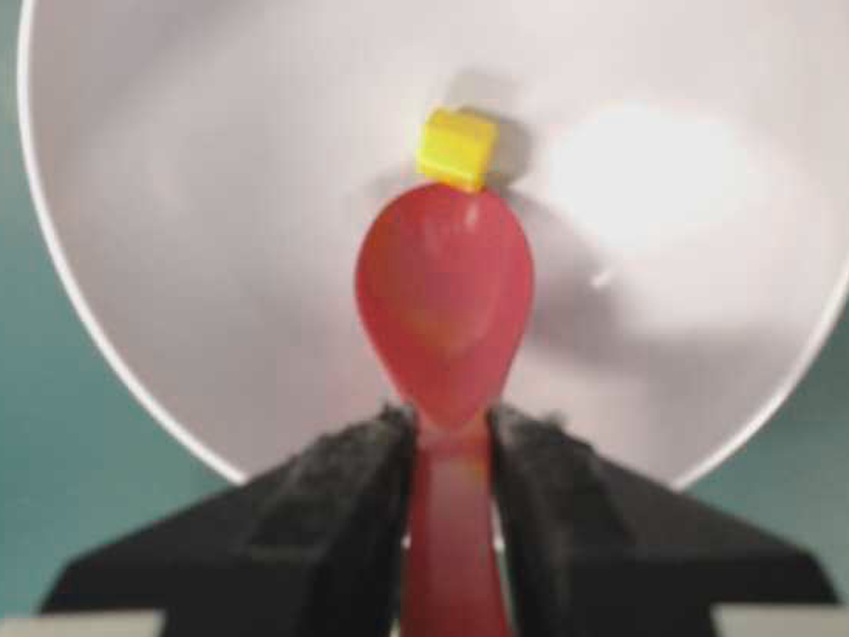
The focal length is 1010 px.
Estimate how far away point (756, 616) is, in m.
0.076
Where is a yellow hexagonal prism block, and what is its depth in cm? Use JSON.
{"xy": [455, 147], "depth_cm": 21.3}
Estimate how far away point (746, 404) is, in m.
0.181
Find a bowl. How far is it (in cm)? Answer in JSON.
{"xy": [181, 201], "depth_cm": 21.4}
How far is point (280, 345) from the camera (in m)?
0.222
